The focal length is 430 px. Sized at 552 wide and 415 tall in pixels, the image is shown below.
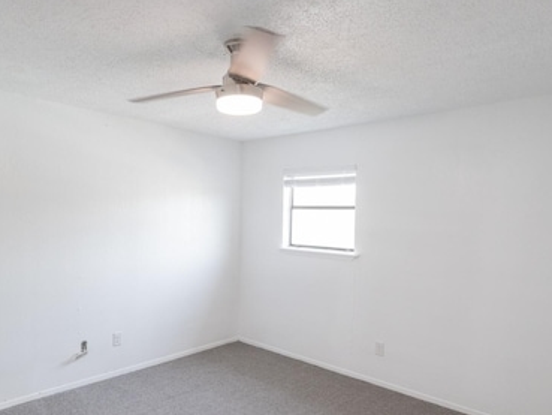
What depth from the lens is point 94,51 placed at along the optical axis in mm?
2315

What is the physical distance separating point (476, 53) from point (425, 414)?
2553 millimetres

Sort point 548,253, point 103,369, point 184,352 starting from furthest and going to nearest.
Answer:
1. point 184,352
2. point 103,369
3. point 548,253

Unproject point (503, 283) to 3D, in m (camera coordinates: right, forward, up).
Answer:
(1.64, 3.20, -0.56)

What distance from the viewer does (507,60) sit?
244cm

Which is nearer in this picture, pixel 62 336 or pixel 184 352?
pixel 62 336

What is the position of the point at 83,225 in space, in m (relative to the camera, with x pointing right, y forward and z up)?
(-1.62, 3.55, -0.15)

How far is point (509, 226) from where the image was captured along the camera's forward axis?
3199 mm

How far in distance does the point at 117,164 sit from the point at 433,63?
2.66 meters

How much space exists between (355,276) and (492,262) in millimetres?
1168

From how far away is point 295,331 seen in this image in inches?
175

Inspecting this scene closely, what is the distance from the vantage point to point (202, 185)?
4.55 metres

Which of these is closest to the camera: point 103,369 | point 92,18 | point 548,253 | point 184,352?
point 92,18

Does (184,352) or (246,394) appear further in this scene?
(184,352)

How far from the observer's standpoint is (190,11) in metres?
1.86

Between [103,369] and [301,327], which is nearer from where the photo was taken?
[103,369]

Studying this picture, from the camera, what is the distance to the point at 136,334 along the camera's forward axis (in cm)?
394

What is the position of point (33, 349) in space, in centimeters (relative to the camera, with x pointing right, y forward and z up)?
(-188, 325, -111)

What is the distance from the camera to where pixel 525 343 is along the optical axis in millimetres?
3101

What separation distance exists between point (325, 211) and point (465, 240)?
141 centimetres

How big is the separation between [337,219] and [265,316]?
1.37m

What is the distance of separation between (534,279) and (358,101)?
1.75 m

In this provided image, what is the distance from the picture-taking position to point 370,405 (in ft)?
11.2
